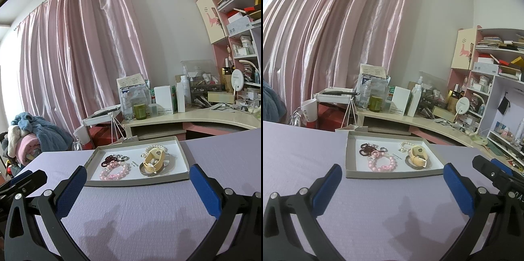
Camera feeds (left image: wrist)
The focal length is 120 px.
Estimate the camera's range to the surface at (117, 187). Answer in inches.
11.3 inches

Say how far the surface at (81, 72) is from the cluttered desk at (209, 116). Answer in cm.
110.6 centimeters

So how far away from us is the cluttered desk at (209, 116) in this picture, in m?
0.609 meters

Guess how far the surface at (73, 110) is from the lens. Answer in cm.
114.6 centimeters

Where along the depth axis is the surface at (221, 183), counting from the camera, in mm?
203 millimeters

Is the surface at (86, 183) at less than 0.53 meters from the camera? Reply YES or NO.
YES

